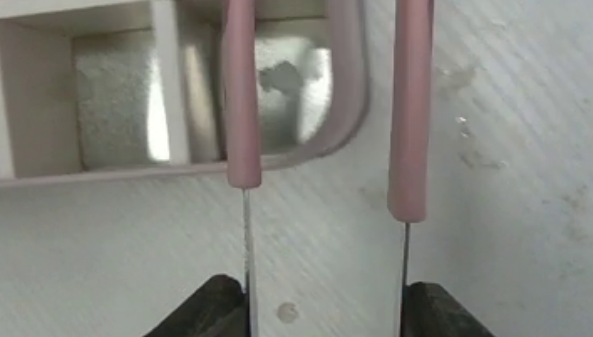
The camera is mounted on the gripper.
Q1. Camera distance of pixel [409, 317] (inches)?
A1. It's 4.8 inches away.

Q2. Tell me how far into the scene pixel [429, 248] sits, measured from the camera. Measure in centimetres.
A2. 21.9 centimetres or so.

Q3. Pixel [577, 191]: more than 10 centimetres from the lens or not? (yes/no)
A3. yes

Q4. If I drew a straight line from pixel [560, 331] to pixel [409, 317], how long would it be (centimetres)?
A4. 11.3 centimetres or so.

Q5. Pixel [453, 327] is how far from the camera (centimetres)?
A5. 10.9 centimetres or so.

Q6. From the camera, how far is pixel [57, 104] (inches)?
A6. Around 8.6 inches.

